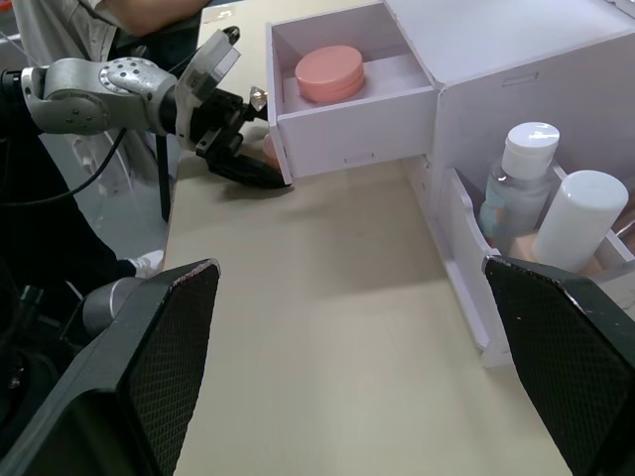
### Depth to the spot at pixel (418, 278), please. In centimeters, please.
27.8 cm

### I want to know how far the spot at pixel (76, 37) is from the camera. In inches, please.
38.6 in

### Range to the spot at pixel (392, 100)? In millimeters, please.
229 mm

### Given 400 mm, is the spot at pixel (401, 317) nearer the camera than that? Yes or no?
yes

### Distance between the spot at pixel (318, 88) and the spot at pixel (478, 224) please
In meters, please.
0.152 m

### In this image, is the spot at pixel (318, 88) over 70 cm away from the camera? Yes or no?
no

